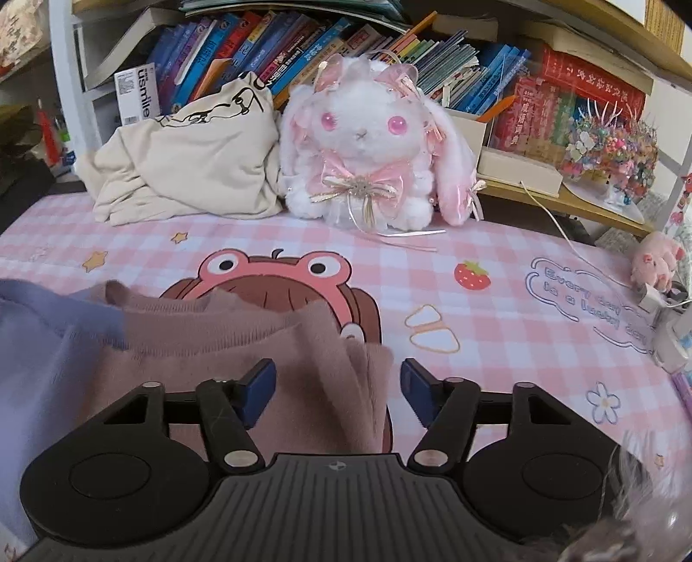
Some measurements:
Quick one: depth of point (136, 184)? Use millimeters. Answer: about 350 millimeters
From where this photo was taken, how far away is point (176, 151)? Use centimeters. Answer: about 34.8 centimeters
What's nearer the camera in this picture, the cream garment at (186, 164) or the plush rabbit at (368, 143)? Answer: the plush rabbit
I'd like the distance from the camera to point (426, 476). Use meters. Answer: about 0.052 meters
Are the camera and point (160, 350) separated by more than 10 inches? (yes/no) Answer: no
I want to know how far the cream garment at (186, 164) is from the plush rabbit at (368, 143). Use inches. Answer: about 8.9 inches
